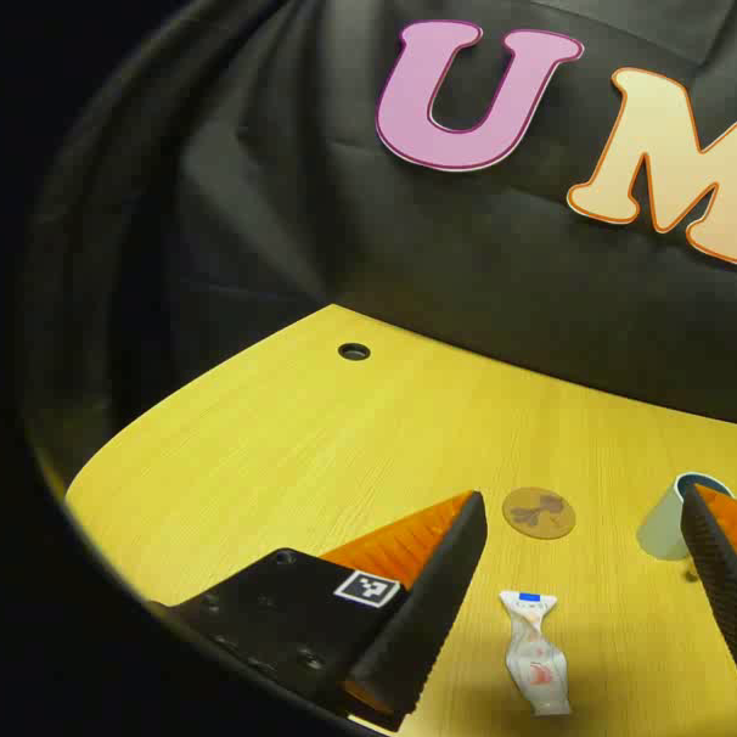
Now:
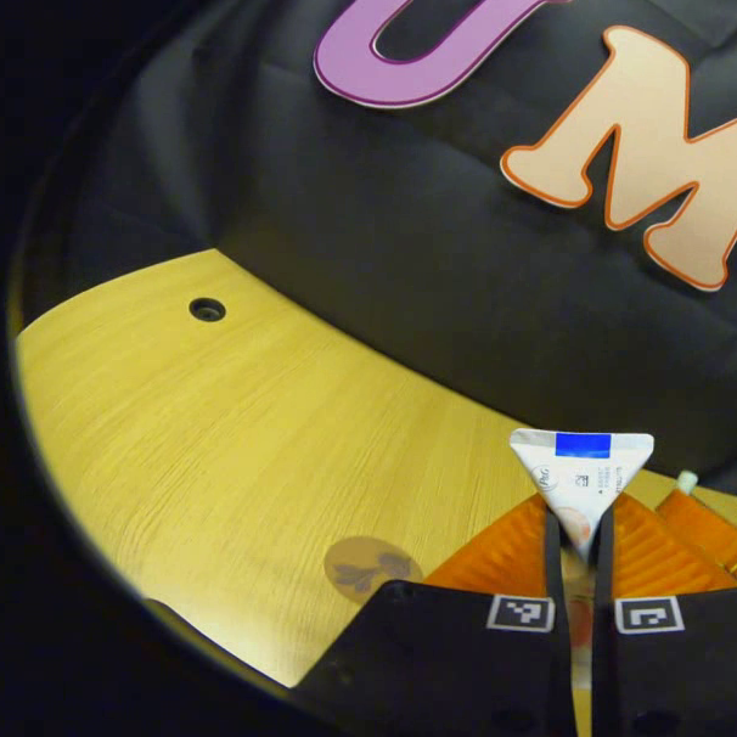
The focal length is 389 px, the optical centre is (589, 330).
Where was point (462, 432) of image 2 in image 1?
[579, 409]
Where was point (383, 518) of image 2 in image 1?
[535, 475]
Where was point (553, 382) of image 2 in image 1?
[642, 359]
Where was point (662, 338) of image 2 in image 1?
[720, 310]
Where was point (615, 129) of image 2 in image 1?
[644, 156]
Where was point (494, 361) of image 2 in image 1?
[593, 350]
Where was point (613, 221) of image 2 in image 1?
[660, 227]
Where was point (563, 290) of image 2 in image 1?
[635, 285]
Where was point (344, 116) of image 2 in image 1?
[424, 179]
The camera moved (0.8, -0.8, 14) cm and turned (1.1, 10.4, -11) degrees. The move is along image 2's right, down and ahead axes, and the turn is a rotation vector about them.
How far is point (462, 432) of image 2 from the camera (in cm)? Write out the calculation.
Same point in image 1: (579, 409)
Lens distortion: too large to triangulate
Depth by eye ≈ 47.6 cm
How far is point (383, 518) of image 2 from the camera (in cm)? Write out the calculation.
Same point in image 1: (535, 475)
Lens distortion: too large to triangulate
Depth by eye ≈ 27.9 cm
